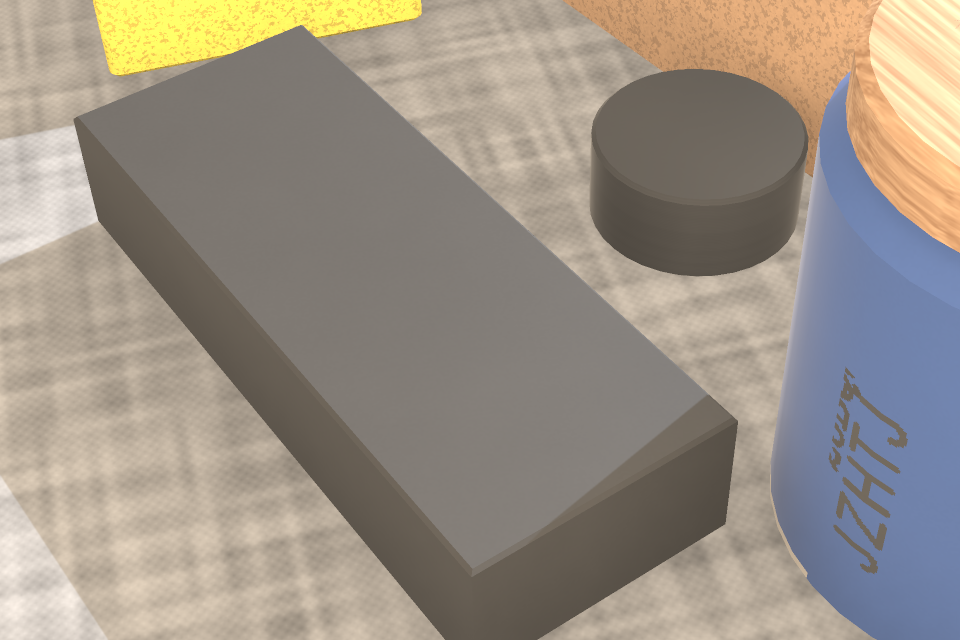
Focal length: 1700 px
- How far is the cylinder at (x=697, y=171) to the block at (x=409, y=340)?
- Around 8.8 cm, point to point.
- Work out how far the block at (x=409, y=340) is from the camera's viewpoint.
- Depth: 33.5 cm.
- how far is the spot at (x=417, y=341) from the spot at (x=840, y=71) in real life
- It comes to 12.7 cm.
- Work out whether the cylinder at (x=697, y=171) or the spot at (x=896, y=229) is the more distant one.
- It's the cylinder at (x=697, y=171).
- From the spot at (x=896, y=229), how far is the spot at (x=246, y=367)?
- Best guess: 15.1 cm.
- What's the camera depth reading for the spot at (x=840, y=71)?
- Looks like 39.2 cm.
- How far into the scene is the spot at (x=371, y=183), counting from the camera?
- The spot at (x=371, y=183) sits about 37.0 cm away.
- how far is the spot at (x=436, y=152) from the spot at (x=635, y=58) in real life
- It's about 9.9 cm.
